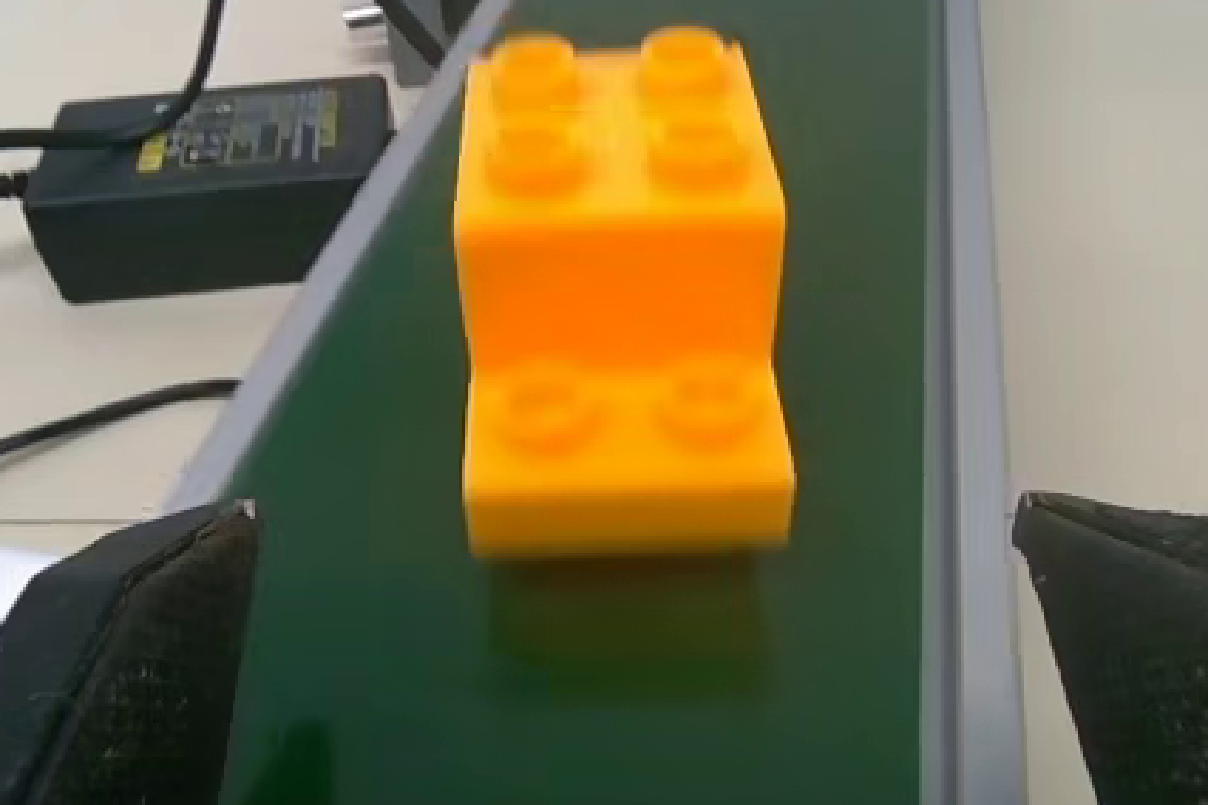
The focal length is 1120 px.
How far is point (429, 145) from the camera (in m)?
0.199
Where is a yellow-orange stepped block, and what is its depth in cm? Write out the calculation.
Location: (625, 313)
Endpoints: (459, 297), (782, 286)
Span in the image = √((782 - 459)² + (297 - 286)²) = 323 px
Actual span ≈ 3.4 cm
Distance from the camera = focal length · actual span / span in the image = 1120 · 3.4 / 323 = 11.8 cm
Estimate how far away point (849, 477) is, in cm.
13.3
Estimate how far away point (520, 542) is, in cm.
12.1
